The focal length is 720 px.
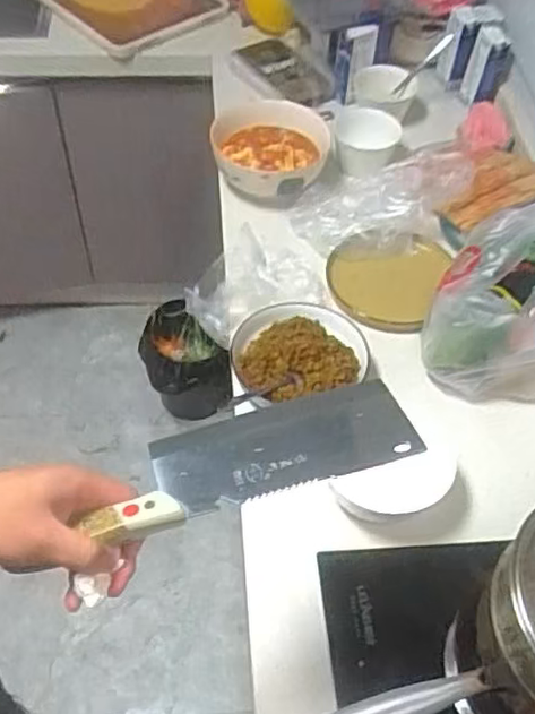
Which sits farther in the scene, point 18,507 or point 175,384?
point 175,384

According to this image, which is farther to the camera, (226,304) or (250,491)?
(226,304)

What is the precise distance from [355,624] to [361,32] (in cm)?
116.7

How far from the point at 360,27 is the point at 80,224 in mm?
1148

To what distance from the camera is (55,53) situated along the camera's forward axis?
173.6 cm

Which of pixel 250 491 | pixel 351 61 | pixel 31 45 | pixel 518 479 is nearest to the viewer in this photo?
pixel 250 491

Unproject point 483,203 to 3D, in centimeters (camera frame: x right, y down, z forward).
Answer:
(37.5, -25.8, 131.6)

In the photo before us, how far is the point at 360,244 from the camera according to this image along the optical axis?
1252 millimetres

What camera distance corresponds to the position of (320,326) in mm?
1094

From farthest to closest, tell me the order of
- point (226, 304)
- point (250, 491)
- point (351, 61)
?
point (351, 61), point (226, 304), point (250, 491)

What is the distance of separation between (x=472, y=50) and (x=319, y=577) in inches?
45.39

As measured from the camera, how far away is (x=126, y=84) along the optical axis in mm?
1992

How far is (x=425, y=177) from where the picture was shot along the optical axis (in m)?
1.346

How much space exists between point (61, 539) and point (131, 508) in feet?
0.191

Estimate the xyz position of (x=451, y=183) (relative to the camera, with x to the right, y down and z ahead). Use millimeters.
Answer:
(320, -291, 1323)

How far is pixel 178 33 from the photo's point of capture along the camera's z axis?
5.774 feet

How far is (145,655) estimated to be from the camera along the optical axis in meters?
1.597

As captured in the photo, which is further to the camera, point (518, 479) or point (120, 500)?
point (518, 479)

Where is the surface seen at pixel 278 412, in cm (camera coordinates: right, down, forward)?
(0.9, 4.8, 59.5)

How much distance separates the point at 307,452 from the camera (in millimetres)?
546

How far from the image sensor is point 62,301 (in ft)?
8.109

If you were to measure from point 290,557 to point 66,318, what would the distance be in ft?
5.828

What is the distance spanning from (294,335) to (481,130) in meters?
0.713
